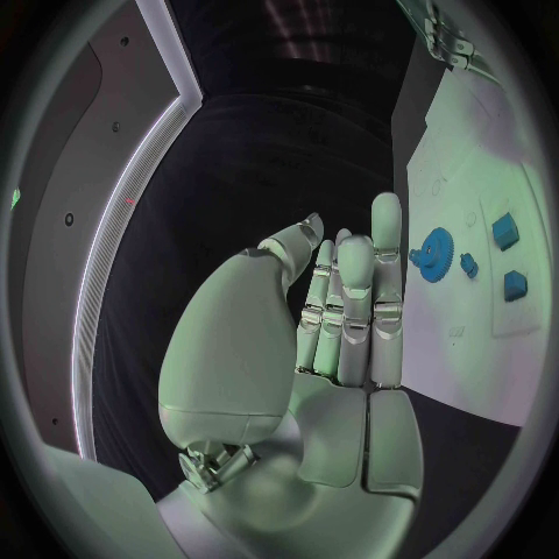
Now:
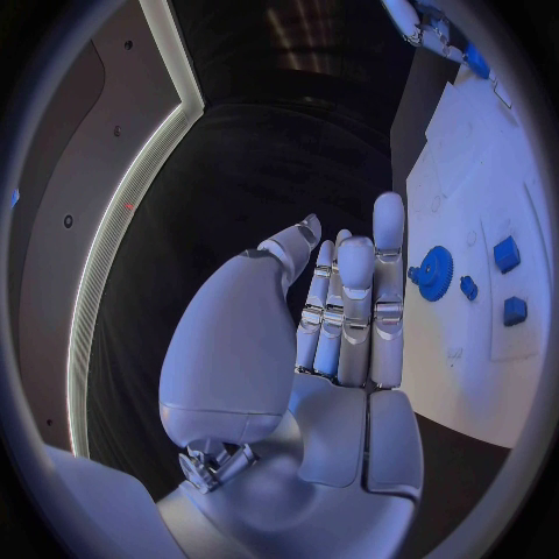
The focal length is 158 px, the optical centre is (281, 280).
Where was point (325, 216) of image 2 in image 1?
[327, 204]
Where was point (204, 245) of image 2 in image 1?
[206, 236]
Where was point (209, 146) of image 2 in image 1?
[208, 138]
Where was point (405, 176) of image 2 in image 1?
[406, 162]
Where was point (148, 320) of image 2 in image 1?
[151, 313]
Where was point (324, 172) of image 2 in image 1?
[325, 161]
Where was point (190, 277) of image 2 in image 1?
[192, 269]
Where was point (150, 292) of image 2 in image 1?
[153, 286]
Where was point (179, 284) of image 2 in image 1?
[182, 276]
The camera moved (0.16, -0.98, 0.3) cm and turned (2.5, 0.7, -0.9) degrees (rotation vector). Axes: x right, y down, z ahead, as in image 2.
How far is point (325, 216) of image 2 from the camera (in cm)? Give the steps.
Same point in image 1: (327, 204)
Lens distortion: too large to triangulate
Depth ≈ 65.7 cm
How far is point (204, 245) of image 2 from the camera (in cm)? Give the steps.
Same point in image 1: (206, 236)
Lens distortion: too large to triangulate
Depth ≈ 69.7 cm
